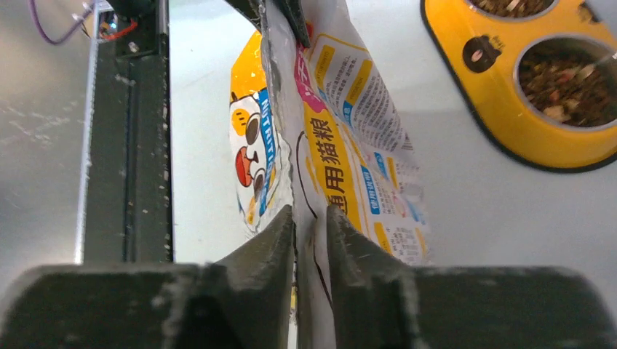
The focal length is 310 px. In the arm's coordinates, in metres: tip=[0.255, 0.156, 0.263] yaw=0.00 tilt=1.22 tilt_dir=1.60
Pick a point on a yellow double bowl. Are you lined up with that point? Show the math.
Yellow double bowl: at (556, 147)
Spot straight below the gripper: (310, 213)
Offset right in the image: about 0.283 m
Offset up in the image: about 0.122 m
Image right, in the arm's axes = (cos(yaw), sin(yaw)) = (cos(0.00), sin(0.00)) = (1.000, 0.000)
Image up, in the arm's axes = (-sin(yaw), cos(yaw)) = (0.000, 1.000)
Move = offset right * image right + offset up * image up = 0.283 * (1.000, 0.000) + 0.122 * (0.000, 1.000) = (0.283, 0.122) m
Goal = tip + move = (0.255, 0.156) + (0.283, 0.122) = (0.538, 0.278) m
Distance to move = sqrt(0.283^2 + 0.122^2) = 0.308 m
Lined up (within 0.02 m)? 0.308 >= 0.02, so no
